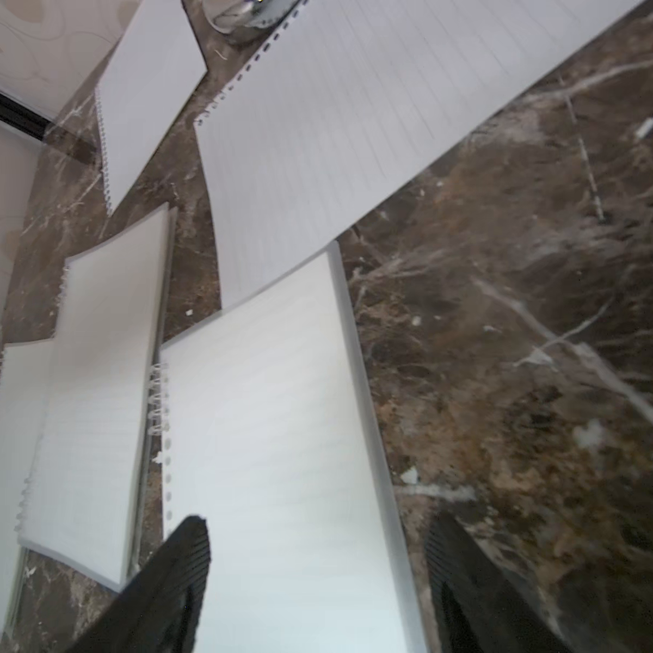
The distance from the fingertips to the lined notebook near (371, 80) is 203 mm.
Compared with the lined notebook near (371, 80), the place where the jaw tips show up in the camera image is lower.
